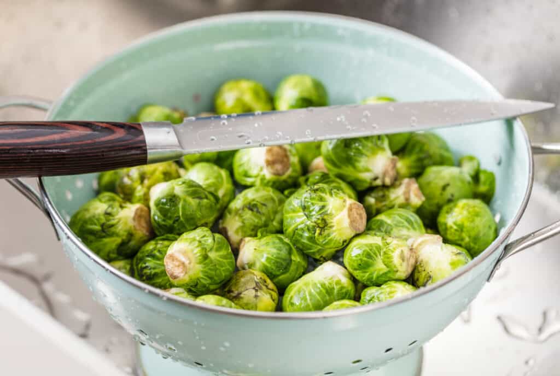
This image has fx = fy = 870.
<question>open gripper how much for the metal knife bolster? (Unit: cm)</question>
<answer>1.4</answer>
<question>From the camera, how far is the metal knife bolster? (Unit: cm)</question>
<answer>37.3</answer>
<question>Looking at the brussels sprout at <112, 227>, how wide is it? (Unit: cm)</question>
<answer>3.9</answer>
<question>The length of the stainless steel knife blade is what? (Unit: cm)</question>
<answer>18.6</answer>
